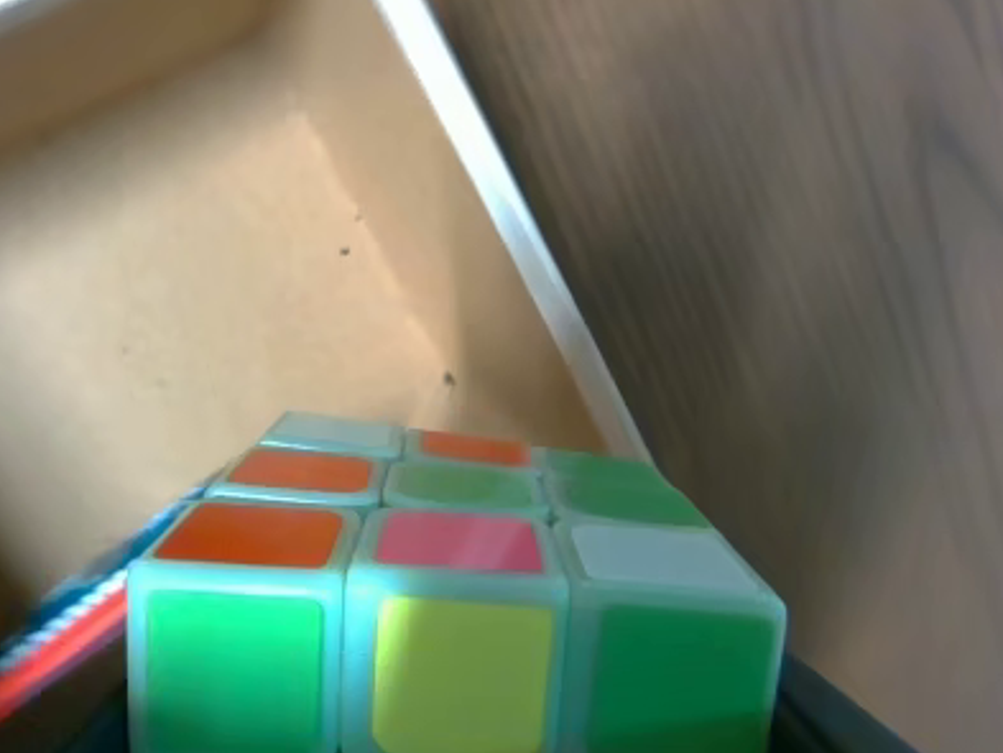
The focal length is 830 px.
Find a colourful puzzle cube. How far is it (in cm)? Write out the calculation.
Position in the image: (458, 588)
Opposite edges: (346, 640), (560, 652)
Apparent span = √((560 − 346)² + (652 − 640)²) = 214 px
Real span ≈ 1.8 cm
Distance from the camera = focal length × real span ÷ apparent span = 830 × 1.8 ÷ 214 = 7.0 cm
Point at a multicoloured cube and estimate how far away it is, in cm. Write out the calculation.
Position in the image: (672, 606)
Opposite edges: (567, 656), (779, 656)
Apparent span = 779 − 567 = 212 px
Real span ≈ 1.8 cm
Distance from the camera = focal length × real span ÷ apparent span = 830 × 1.8 ÷ 212 = 7.0 cm
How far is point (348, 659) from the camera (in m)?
0.067
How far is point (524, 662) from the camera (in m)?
0.068
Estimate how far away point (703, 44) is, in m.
0.286
